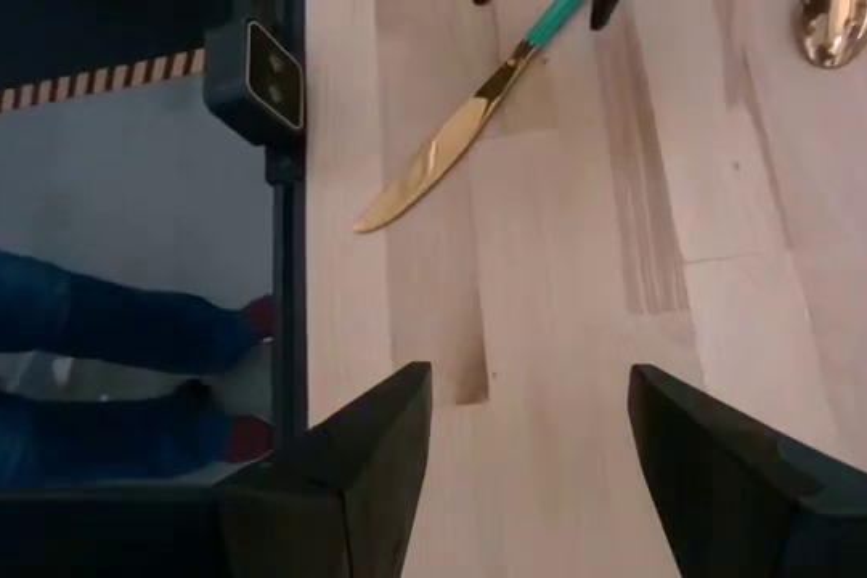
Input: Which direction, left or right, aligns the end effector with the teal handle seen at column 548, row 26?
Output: Right
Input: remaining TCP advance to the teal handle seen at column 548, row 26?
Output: ~20.6 cm
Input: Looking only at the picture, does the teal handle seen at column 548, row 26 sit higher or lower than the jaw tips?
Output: Higher
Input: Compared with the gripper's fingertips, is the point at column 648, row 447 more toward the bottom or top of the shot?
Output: Bottom
